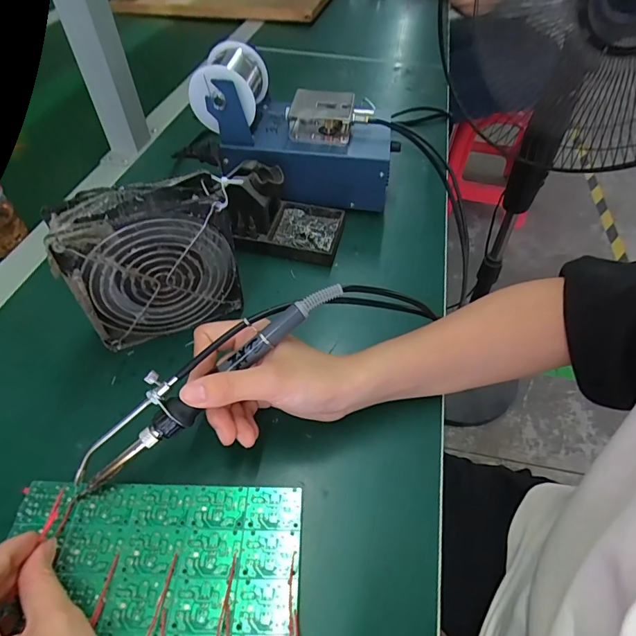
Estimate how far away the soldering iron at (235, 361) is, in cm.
26.9
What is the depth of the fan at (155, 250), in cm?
33.6
